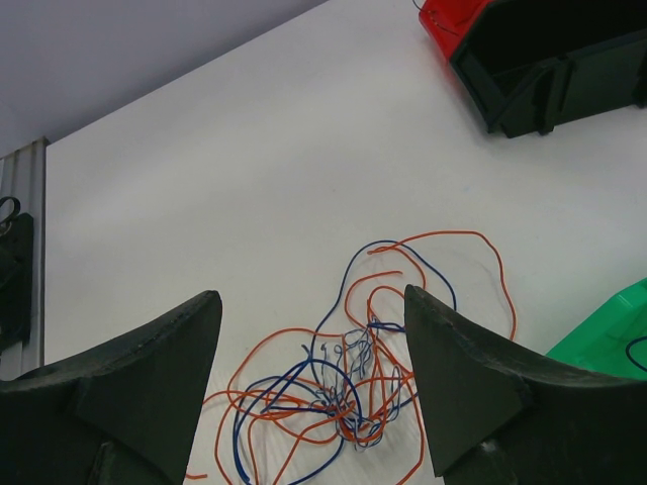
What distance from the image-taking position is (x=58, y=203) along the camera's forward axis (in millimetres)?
513

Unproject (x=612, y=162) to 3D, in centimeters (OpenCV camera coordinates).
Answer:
(24.4, -7.1, 33.7)

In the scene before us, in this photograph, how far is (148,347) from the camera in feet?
0.30

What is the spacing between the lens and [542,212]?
32.5 cm

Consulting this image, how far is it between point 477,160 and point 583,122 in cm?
10.4

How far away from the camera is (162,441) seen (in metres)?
0.10

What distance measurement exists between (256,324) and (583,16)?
0.44 m

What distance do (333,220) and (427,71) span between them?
24.3 centimetres

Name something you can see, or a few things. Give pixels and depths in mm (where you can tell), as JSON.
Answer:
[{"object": "blue strand", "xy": [628, 351]}, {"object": "green bin", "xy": [607, 338], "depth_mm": 209}]

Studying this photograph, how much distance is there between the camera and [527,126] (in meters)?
0.37

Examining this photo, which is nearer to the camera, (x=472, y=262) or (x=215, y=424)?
(x=215, y=424)

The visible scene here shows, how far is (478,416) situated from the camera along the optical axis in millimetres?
78

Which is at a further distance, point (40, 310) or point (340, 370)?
point (40, 310)

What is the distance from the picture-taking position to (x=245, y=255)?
378mm

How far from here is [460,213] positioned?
0.34m

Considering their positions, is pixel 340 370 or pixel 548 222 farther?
pixel 548 222

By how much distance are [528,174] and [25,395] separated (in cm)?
37.9

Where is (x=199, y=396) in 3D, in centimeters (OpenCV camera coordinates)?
(-3.9, 4.7, 12.3)
